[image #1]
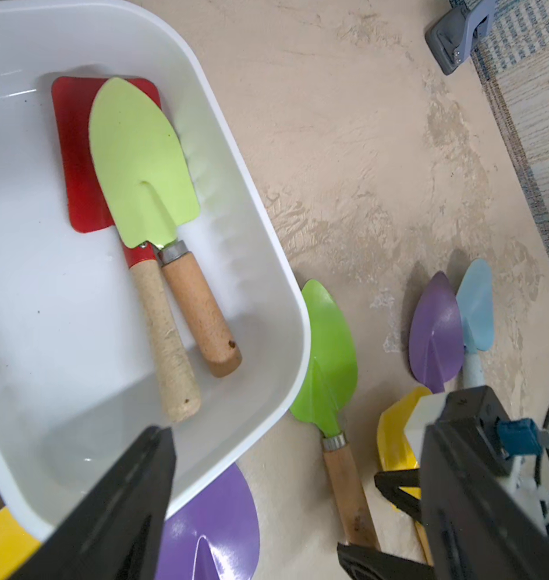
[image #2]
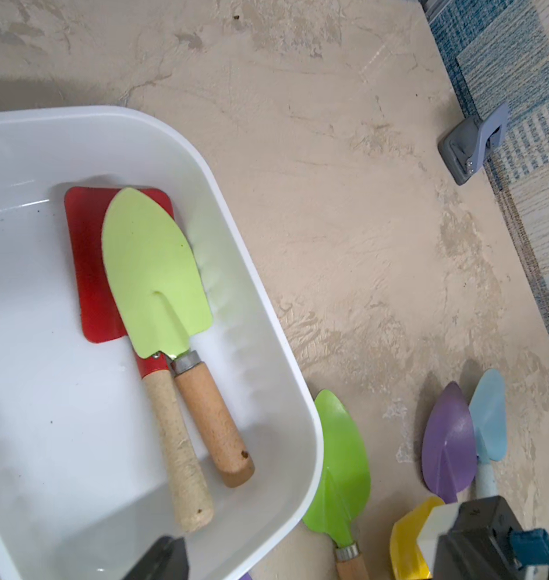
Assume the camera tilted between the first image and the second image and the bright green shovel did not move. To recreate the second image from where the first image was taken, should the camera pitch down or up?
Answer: Up.
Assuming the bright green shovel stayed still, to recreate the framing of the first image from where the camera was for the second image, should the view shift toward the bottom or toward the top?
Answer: Toward the bottom.
